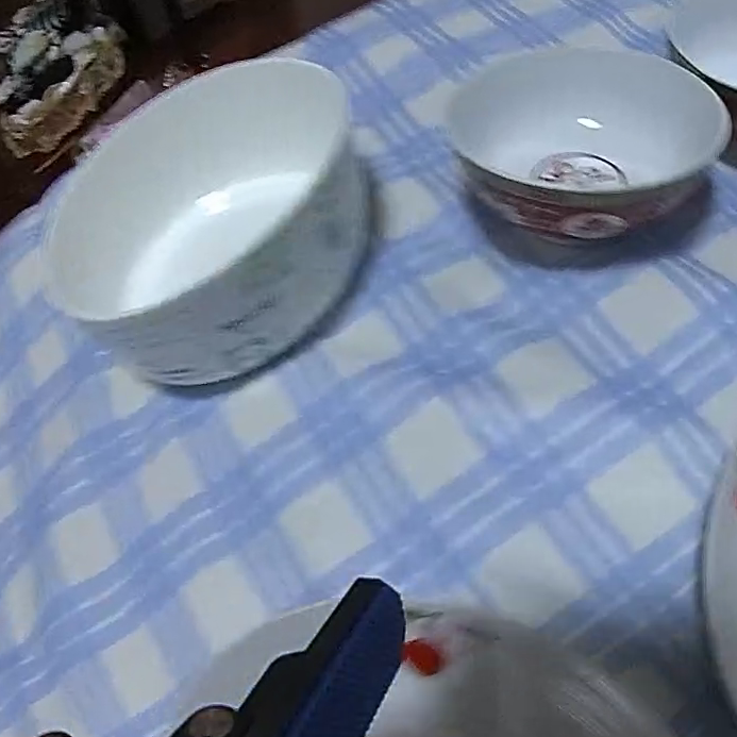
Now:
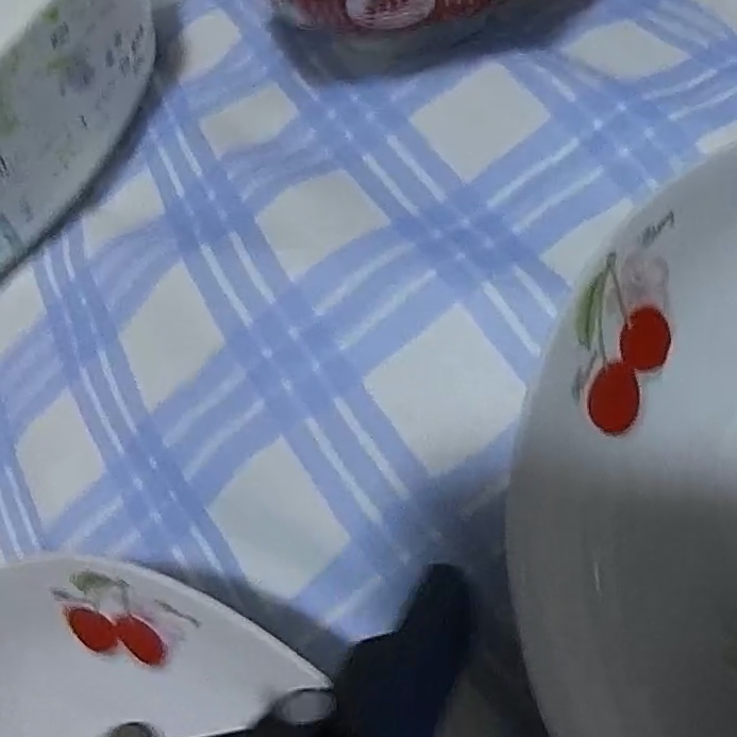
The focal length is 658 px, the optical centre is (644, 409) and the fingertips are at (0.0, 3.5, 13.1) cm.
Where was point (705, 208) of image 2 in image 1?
out of view
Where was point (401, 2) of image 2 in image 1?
[600, 226]
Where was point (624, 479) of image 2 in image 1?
out of view
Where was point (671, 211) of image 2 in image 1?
out of view
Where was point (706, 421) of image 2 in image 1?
out of view
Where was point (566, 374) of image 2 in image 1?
[730, 489]
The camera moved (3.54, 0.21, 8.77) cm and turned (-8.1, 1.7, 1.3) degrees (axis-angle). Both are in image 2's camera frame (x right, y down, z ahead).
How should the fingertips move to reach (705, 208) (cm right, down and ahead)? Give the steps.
In image 1: out of view, so can't triangulate
Depth ≈ 13.1 cm
Right of the camera = (x − centre x) × depth / focal length = (705 − 644) × 13.1 / 658 = 1.2 cm
Down from the camera = (y − centre y) × depth / focal length = (208 − 409) × 13.1 / 658 = -4.0 cm
Offset = (right, down, depth) − fingertips = (1.2, -4.0, 13.1) − (0.0, 3.5, 13.1) = (1.2, -7.5, 0.0) cm
Between the fingers? no
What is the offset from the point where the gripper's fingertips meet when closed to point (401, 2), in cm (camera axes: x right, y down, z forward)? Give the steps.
In image 1: (600, 226)
Lens distortion: too large to triangulate
Depth ≈ 12.8 cm
Right of the camera ≈ -5.8 cm
Down from the camera ≈ -9.8 cm
Offset = (right, down, depth) − fingertips = (-5.8, -9.8, 12.8) − (0.0, 3.5, 13.1) = (-5.8, -13.3, -0.3) cm
Between the fingers? no
